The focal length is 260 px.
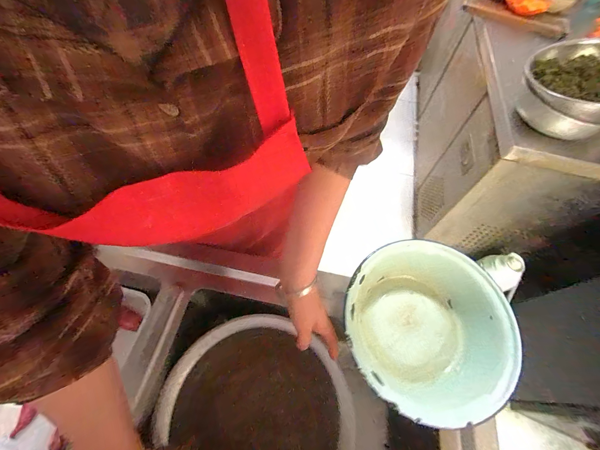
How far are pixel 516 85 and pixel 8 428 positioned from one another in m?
1.379

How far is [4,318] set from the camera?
18.9 cm

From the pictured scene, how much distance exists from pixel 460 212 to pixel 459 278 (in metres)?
0.748

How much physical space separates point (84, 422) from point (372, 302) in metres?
0.383

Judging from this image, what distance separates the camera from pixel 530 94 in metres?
0.704

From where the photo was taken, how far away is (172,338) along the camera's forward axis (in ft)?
1.305

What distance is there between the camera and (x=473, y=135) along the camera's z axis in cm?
93.3

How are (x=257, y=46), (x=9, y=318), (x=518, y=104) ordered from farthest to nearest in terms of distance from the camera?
1. (x=518, y=104)
2. (x=9, y=318)
3. (x=257, y=46)

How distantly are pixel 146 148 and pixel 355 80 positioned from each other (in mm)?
141

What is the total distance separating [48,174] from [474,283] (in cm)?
49.3

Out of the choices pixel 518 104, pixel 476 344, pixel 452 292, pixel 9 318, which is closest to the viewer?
pixel 9 318

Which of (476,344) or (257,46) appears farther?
(476,344)

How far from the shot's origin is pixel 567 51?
743 millimetres

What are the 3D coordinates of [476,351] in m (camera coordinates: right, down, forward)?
(0.252, 0.182, 0.374)

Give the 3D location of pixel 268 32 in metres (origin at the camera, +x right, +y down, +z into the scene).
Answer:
(-0.015, -0.091, 0.124)

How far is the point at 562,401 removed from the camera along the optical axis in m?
0.960

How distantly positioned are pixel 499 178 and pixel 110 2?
3.402 feet

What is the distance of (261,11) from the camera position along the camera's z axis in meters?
0.117

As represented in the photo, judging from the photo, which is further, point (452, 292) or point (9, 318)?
point (452, 292)

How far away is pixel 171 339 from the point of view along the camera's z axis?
39.7 centimetres

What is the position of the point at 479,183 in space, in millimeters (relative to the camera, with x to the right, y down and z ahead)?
(613, -140, 891)

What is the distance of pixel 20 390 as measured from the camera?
200mm

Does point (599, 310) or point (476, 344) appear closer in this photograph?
point (476, 344)
